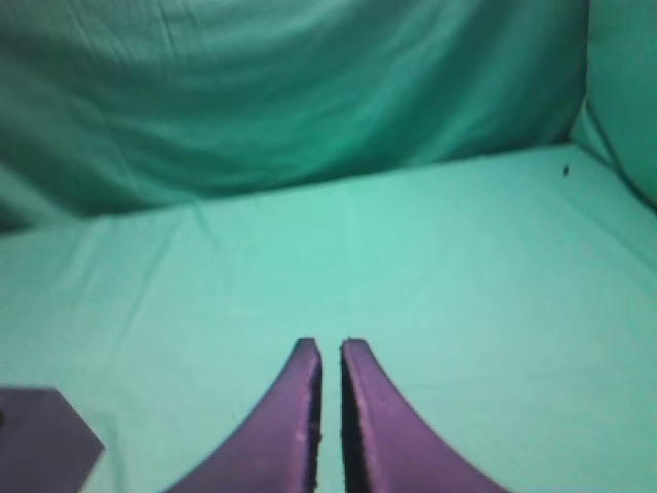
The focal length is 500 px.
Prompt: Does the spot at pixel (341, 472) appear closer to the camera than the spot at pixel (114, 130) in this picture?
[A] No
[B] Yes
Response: [B] Yes

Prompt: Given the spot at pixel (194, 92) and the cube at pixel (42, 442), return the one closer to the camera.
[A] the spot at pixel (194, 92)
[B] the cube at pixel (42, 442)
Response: [B] the cube at pixel (42, 442)

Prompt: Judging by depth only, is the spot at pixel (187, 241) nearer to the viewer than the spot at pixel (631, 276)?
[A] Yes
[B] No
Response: [B] No

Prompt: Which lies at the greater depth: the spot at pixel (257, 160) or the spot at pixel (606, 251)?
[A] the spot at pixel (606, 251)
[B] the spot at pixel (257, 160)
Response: [B] the spot at pixel (257, 160)

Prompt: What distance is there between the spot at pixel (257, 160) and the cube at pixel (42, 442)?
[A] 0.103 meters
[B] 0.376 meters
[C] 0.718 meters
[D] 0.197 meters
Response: [B] 0.376 meters

